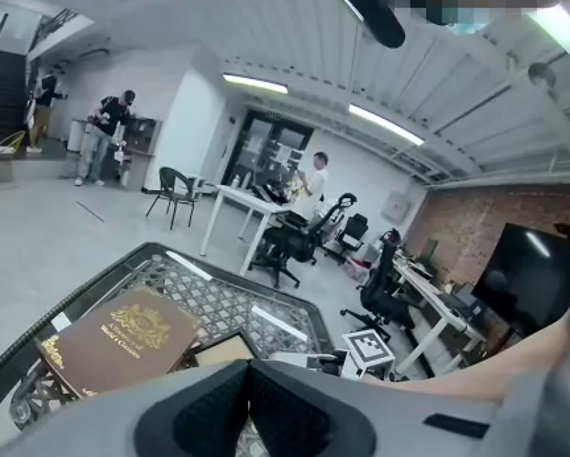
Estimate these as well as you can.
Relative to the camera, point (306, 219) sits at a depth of 2.56 m.
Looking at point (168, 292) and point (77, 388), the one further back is point (168, 292).
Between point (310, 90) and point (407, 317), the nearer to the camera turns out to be point (407, 317).
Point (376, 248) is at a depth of 4.03 m.
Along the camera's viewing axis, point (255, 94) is 3.99 m out.
